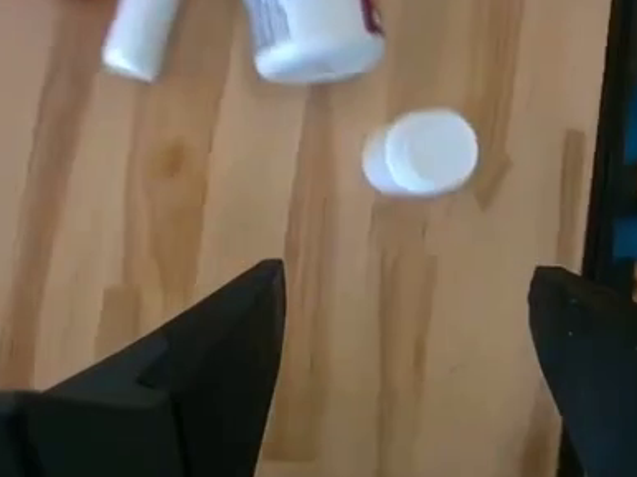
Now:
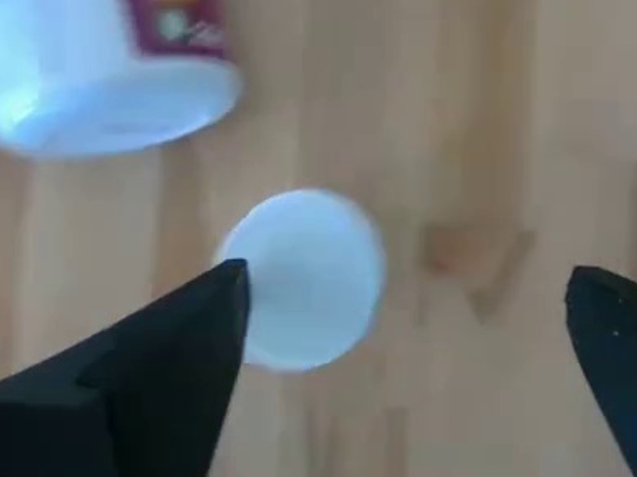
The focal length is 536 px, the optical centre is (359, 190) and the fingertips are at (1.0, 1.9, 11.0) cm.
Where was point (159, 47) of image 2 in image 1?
[372, 29]
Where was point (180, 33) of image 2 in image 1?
[376, 22]
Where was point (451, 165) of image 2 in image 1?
[471, 117]
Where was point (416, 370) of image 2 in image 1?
[445, 235]
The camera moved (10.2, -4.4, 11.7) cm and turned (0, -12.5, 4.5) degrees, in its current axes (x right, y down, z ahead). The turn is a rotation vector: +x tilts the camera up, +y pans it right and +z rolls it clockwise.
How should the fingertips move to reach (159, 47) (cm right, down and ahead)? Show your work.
Same point in image 1: (372, 29)
Lens distortion: small
Without the rotation = (372, 29) rotated by (0, 12.5, -4.5) degrees = (478, 19)
Shift in x = 478 − 159 = 319 px
Pixels from centre = 478 − 359 = 119 px
Depth = (focal length × move right − pixels from centre × move ahead) ÷ shift = (536 × 10.2 − 119 × 11.7) ÷ 319 = (5467.2 − 1392.3) ÷ 319 = 4074.9 ÷ 319 = 12.8 cm
Right of the camera = (x − centre x) × depth ÷ focal length = (159 − 359) × 12.8 ÷ 536 = -4.8 cm
Down from the camera = (y − centre y) × depth ÷ focal length = (47 − 190) × 12.8 ÷ 536 = -3.4 cm
From the fingertips = (right, down, depth) − fingertips = (-4.8, -3.4, 12.8) − (1.0, 1.9, 11.0) = (-5.8, -5.3, 1.8) cm
Is that point where the fingertips would close? no
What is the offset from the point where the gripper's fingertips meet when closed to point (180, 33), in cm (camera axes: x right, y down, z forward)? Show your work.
Same point in image 1: (376, 22)
Lens distortion: small
Without the rotation = (376, 22) rotated by (0, 12.5, -4.5) degrees = (482, 12)
Shift in x = 482 − 180 = 302 px
Pixels from centre = 482 − 359 = 123 px
Depth = (focal length × move right − pixels from centre × move ahead) ÷ shift = (536 × 10.2 − 123 × 11.7) ÷ 302 = (5467.2 − 1439.1) ÷ 302 = 4028.1 ÷ 302 = 13.3 cm
Right of the camera = (x − centre x) × depth ÷ focal length = (180 − 359) × 13.3 ÷ 536 = -4.4 cm
Down from the camera = (y − centre y) × depth ÷ focal length = (33 − 190) × 13.3 ÷ 536 = -3.9 cm
From the fingertips = (right, down, depth) − fingertips = (-4.4, -3.9, 13.3) − (1.0, 1.9, 11.0) = (-5.4, -5.8, 2.3) cm
Is that point where the fingertips would close? no
